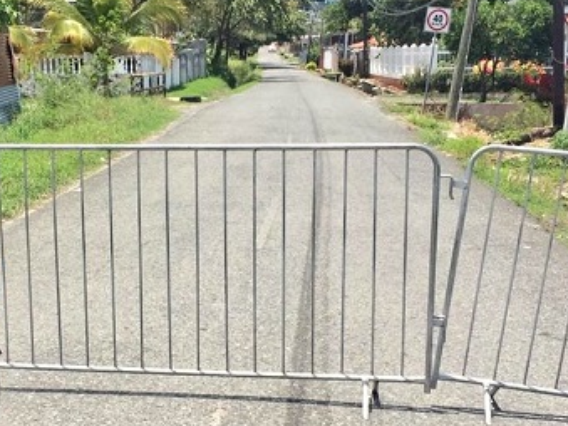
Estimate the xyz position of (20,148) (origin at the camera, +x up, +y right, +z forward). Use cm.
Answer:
(37, -150, 491)

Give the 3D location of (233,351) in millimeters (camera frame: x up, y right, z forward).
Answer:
(-846, -307, 5305)

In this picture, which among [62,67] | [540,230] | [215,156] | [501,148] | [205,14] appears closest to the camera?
[501,148]

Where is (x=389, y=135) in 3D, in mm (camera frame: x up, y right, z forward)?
(1735, 2355, 20063)

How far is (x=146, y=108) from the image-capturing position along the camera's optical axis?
2195cm

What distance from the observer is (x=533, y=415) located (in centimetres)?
453

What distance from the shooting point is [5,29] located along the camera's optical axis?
19.3 metres

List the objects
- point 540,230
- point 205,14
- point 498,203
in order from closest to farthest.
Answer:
point 540,230 → point 498,203 → point 205,14

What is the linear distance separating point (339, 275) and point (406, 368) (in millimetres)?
2022

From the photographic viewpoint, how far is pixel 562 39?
20.3 meters

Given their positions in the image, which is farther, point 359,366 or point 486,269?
point 486,269

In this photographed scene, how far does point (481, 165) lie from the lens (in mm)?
13886

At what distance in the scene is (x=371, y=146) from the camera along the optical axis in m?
4.77

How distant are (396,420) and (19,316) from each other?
2880 millimetres

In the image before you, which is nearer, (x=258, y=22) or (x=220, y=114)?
(x=220, y=114)

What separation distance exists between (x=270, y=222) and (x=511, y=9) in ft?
77.4

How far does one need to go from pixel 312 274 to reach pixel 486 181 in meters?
7.31

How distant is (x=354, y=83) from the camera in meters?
47.6

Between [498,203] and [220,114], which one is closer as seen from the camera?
[498,203]

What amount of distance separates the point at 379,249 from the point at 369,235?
1.76 feet

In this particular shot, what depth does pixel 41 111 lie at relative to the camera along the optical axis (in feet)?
57.4

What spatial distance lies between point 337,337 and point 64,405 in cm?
190

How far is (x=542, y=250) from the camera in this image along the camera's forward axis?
8.55 metres
